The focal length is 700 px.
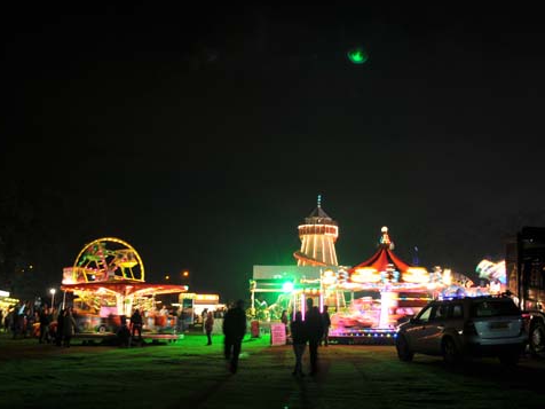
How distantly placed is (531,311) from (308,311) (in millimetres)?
9424

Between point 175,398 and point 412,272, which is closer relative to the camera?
point 175,398

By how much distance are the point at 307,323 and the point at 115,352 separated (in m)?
12.4

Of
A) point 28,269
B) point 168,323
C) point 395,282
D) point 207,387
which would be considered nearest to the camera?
point 207,387

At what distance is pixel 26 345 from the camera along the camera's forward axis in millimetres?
30312

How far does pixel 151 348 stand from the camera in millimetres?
28402

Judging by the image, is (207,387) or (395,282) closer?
(207,387)

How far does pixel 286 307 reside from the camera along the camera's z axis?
44.5 m

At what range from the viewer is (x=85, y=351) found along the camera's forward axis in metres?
26.5

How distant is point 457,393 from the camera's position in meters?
11.8

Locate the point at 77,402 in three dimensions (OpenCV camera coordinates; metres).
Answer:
(-2.91, 2.96, 10.94)

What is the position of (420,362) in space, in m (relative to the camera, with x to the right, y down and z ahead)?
(4.10, 4.36, 19.42)

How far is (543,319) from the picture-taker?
814 inches

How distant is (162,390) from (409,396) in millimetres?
4350

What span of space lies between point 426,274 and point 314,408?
24469 mm

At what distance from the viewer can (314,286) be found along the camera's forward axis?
118 ft

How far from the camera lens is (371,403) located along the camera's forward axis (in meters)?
10.6

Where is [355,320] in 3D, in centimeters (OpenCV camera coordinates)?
(362, 502, 3064)

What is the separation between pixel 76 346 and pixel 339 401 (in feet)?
71.2

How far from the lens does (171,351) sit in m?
26.3

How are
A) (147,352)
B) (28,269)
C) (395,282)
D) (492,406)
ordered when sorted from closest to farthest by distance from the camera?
(492,406)
(147,352)
(395,282)
(28,269)

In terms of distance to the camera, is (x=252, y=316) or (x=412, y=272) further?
(x=252, y=316)

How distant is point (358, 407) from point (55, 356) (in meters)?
14.9
